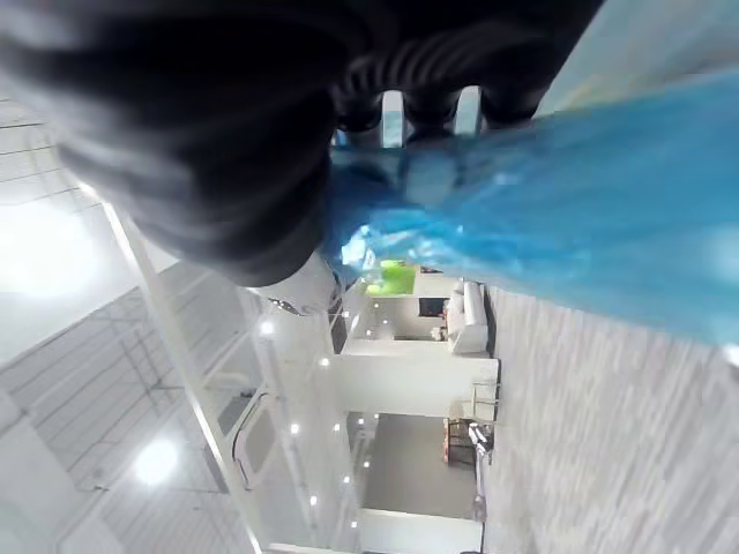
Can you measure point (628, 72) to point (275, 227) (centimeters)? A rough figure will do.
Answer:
14 centimeters.
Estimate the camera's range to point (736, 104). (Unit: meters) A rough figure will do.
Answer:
0.05 meters.
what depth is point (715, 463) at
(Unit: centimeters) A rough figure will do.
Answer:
101 centimeters.
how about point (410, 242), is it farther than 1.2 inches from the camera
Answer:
Yep.
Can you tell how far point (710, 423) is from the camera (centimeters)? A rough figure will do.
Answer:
104 centimeters.
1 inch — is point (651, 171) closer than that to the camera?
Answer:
Nope.
